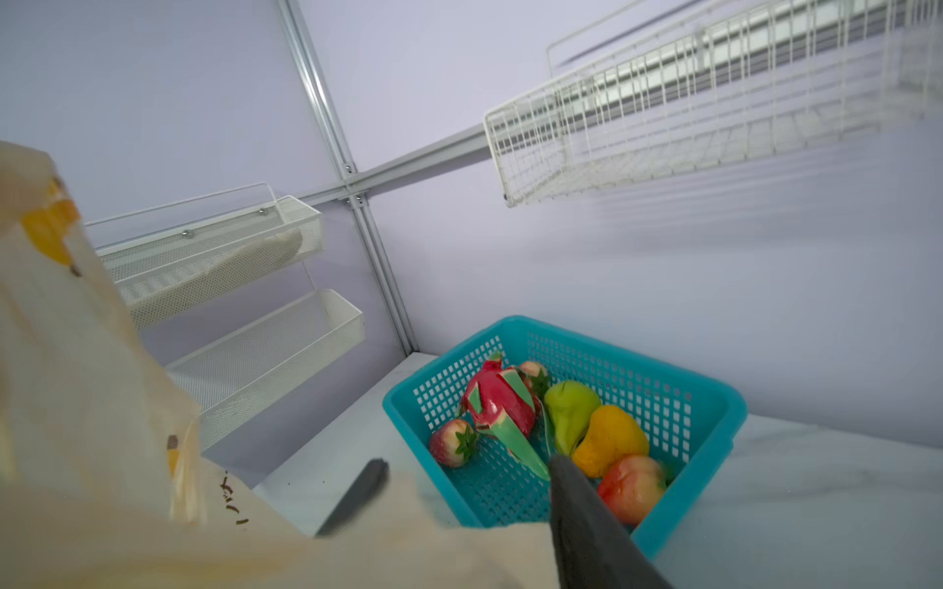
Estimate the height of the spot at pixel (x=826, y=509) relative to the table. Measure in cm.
0.0 cm
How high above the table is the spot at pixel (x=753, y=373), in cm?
3.9 cm
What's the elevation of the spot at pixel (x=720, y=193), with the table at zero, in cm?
25.0 cm
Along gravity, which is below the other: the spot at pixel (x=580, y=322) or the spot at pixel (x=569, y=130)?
the spot at pixel (x=580, y=322)
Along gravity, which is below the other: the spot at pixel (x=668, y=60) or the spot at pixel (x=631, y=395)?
the spot at pixel (x=631, y=395)
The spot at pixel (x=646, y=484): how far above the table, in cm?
5.2 cm
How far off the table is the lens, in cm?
35.8 cm
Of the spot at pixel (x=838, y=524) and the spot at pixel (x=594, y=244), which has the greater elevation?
the spot at pixel (x=594, y=244)
